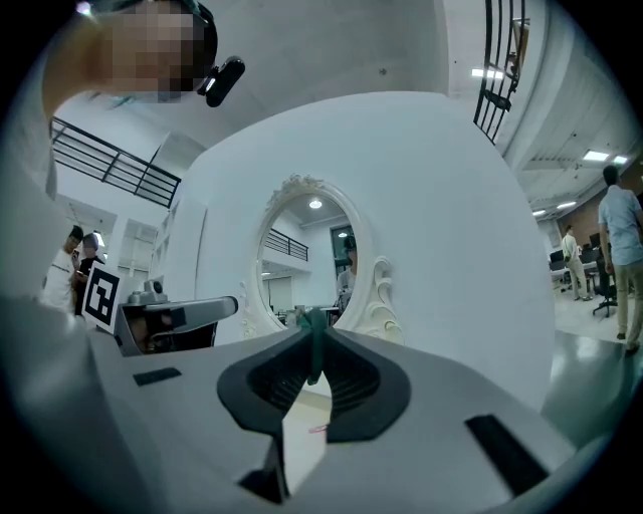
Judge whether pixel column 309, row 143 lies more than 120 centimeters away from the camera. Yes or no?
no
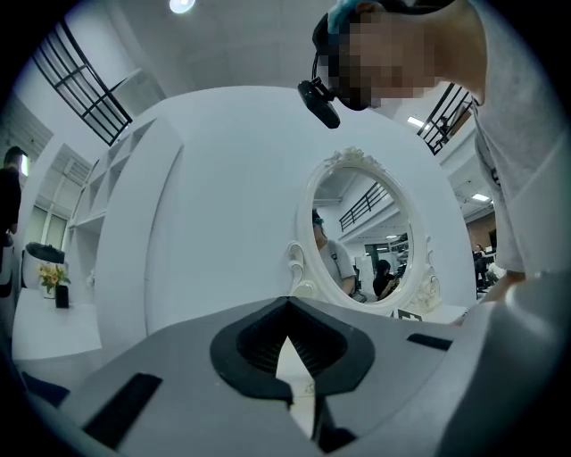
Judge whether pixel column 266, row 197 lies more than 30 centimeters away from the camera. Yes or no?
yes
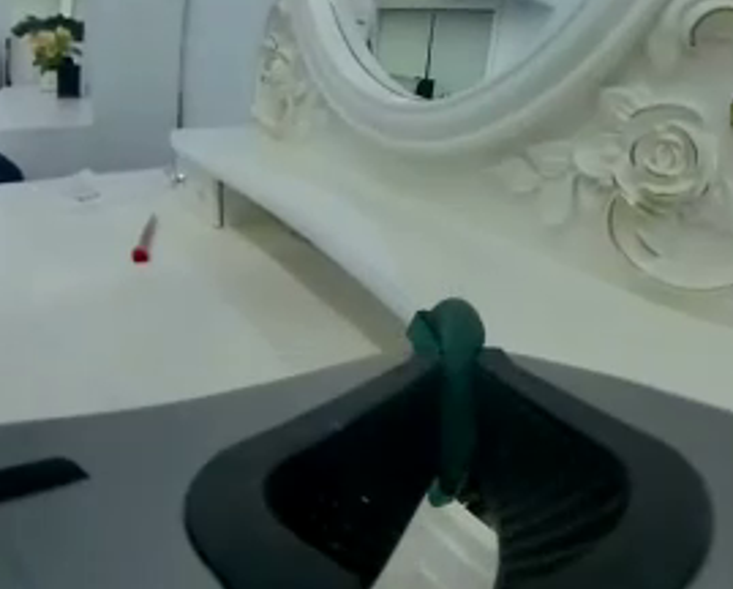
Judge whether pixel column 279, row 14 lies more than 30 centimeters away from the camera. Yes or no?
yes
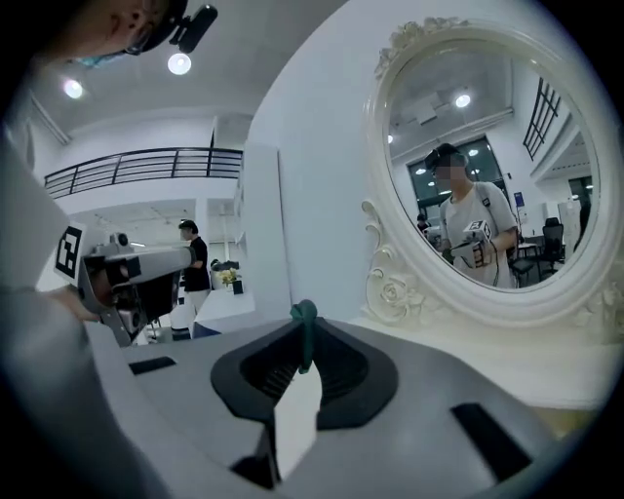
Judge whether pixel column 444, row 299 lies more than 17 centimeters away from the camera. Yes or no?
yes
